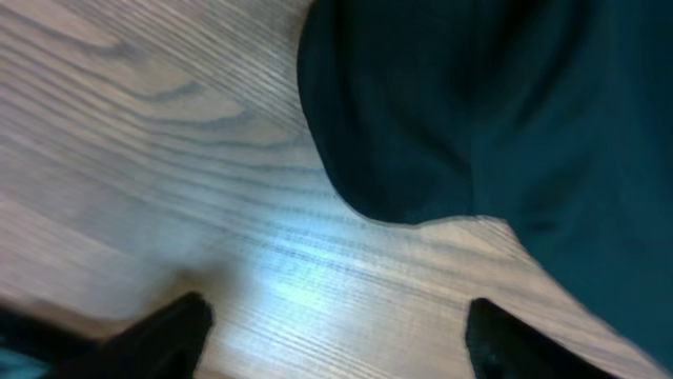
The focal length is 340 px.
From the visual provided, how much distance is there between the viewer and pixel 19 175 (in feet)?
0.642

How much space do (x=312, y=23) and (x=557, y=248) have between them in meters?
0.192

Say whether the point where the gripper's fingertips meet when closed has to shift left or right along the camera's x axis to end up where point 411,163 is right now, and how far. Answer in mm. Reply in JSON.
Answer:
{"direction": "right", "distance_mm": 40}

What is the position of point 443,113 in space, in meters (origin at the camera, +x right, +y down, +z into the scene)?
(0.055, -0.040, 0.178)

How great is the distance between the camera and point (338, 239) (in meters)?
0.209

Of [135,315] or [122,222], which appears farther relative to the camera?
[135,315]

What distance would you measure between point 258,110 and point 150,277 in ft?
0.435

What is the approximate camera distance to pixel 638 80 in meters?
0.174

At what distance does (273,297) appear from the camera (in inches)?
8.86

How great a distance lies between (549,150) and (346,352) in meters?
0.184

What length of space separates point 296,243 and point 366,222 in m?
0.045

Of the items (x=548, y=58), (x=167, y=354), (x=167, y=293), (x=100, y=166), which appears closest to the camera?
(x=167, y=354)

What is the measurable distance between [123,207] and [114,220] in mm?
11

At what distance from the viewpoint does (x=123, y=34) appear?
0.168 m

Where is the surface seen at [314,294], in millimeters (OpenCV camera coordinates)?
(-15, 68, 224)

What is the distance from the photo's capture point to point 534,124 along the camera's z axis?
0.178 meters

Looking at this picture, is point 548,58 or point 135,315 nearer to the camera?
point 548,58

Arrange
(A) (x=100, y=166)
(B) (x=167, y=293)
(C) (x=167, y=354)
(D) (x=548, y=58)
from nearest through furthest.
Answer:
(C) (x=167, y=354) → (D) (x=548, y=58) → (A) (x=100, y=166) → (B) (x=167, y=293)

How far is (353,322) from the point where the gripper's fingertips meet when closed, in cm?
14.8

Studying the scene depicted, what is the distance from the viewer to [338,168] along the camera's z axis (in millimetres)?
188

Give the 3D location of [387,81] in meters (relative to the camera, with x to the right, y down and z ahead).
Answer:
(0.025, -0.056, 0.174)

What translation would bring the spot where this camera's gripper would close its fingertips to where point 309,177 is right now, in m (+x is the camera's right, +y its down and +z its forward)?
(-0.015, -0.041, 0.100)

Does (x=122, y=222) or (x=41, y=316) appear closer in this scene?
(x=122, y=222)

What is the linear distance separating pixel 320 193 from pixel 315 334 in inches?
4.12

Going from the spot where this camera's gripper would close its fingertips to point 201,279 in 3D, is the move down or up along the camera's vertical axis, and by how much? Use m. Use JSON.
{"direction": "down", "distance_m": 0.024}

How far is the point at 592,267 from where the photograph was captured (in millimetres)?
213

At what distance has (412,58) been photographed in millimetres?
171
